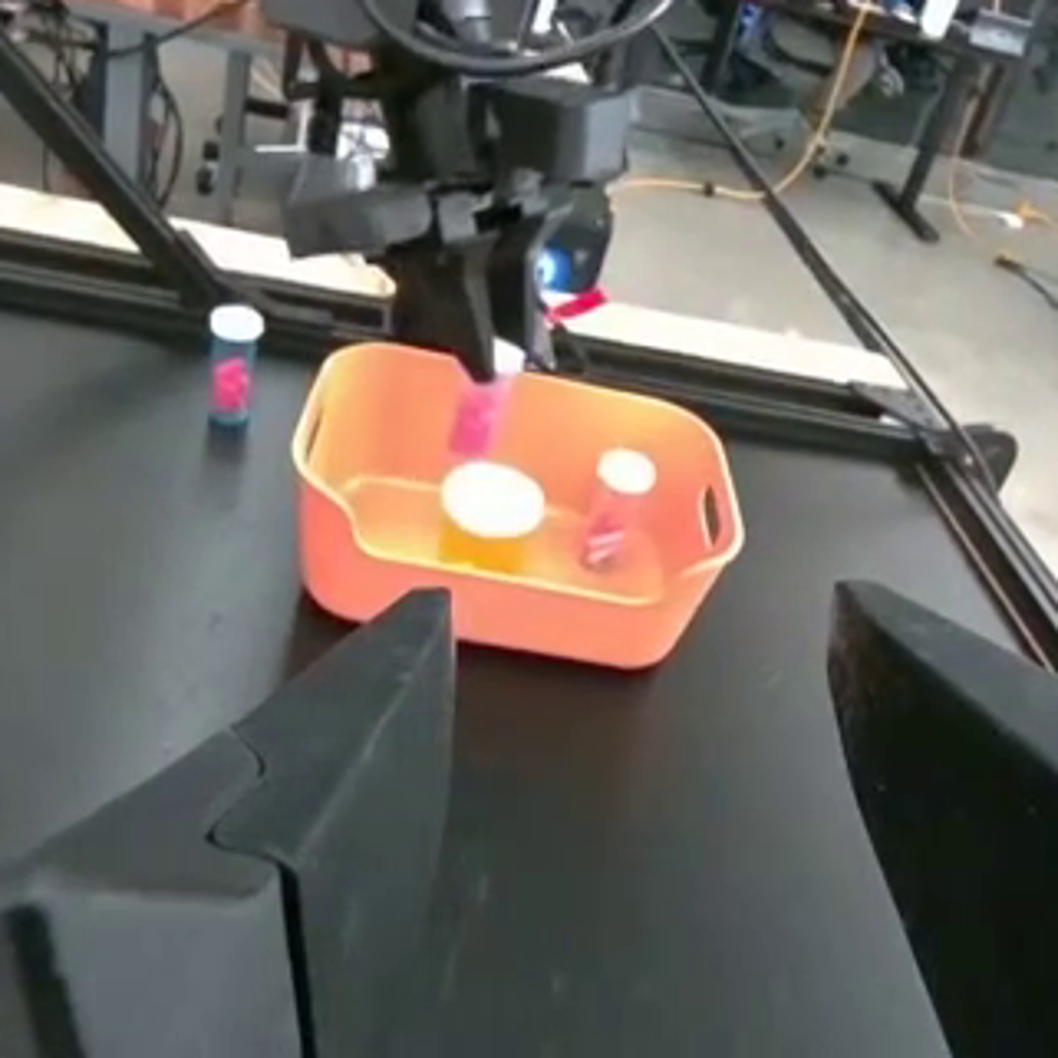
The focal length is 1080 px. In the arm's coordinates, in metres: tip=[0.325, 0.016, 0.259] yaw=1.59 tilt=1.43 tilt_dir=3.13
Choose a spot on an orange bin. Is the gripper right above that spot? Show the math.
Orange bin: pixel (565, 611)
Spot straight below the gripper: below the picture
Gap right in the picture ≈ 0.039 m
Gap up in the picture ≈ 0.291 m
Picture right, in the arm's axes = (cos(yaw), sin(yaw)) = (cos(1.59), sin(1.59)) = (-0.019, 1.000)
Picture up, in the arm's axes = (-sin(yaw), cos(yaw)) = (-1.000, -0.019)
Move = gap right * picture right + gap up * picture up = 0.039 * (-0.019, 1.000) + 0.291 * (-1.000, -0.019) = (-0.292, 0.033) m
New position = tip + move = (0.325, 0.016) + (-0.292, 0.033) = (0.033, 0.049) m
Distance to move = sqrt((-0.292)^2 + 0.033^2) = 0.294 m
Lined up (within 0.02 m)? 0.294 >= 0.02, so no
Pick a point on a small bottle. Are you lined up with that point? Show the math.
Small bottle: pixel (624, 466)
Spot straight below the gripper: below the picture
Gap right in the picture ≈ 0.061 m
Gap up in the picture ≈ 0.375 m
Picture right, in the arm's axes = (cos(yaw), sin(yaw)) = (cos(1.59), sin(1.59)) = (-0.019, 1.000)
Picture up, in the arm's axes = (-sin(yaw), cos(yaw)) = (-1.000, -0.019)
Move = gap right * picture right + gap up * picture up = 0.061 * (-0.019, 1.000) + 0.375 * (-1.000, -0.019) = (-0.376, 0.054) m
New position = tip + move = (0.325, 0.016) + (-0.376, 0.054) = (-0.051, 0.070) m
Distance to move = sqrt((-0.376)^2 + 0.054^2) = 0.380 m
Lined up (within 0.02 m)? 0.380 >= 0.02, so no
